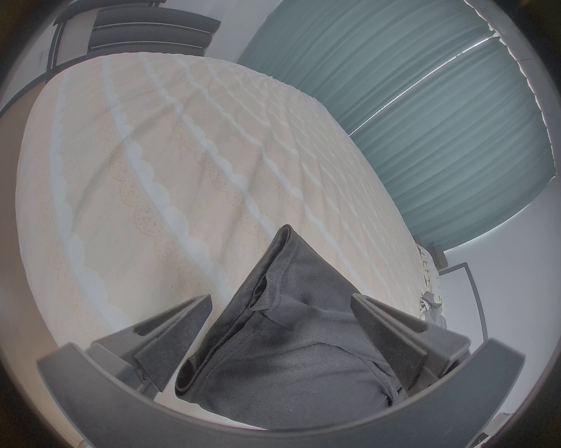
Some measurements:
camera to the point at column 227, row 152 distance pls
Reply in plain English.
Around 16.6 cm.
Camera-to-point at column 291, row 143 range? Reply in plain English.
28.2 cm, roughly.
The point at column 393, row 250 vs the point at column 400, row 150, which is nearer the lens? Reply in plain English.
The point at column 393, row 250 is the nearer one.
is the point at column 413, row 281 closer than 120 cm to the camera
Reply YES or NO.
YES.
